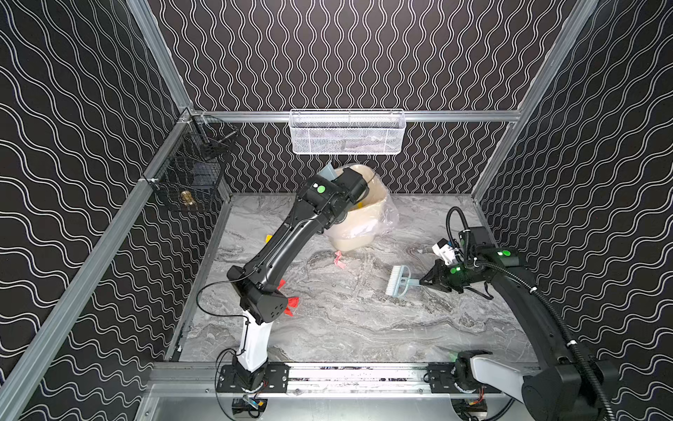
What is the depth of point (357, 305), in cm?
90.2
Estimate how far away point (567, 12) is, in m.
0.730
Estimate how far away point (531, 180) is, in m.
1.255
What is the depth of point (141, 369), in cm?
72.9
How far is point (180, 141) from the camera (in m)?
0.846
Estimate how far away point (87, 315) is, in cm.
56.7
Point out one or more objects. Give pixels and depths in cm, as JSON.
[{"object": "pink paper scrap near bin", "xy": [340, 264], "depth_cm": 98.5}, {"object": "brass object in basket", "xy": [187, 198], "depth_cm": 83.4}, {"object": "black wire side basket", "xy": [190, 176], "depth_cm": 94.3}]
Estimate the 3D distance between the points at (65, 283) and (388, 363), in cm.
80.9
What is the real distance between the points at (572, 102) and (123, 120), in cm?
122.1
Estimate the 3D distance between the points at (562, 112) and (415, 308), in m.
0.755
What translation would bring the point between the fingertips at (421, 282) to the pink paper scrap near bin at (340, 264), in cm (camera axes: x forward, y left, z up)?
21.4, 23.6, 2.0
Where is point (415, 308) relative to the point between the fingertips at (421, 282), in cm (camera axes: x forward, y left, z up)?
12.5, -2.2, -11.8
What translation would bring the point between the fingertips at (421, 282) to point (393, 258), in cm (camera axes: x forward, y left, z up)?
24.8, 3.1, 3.7
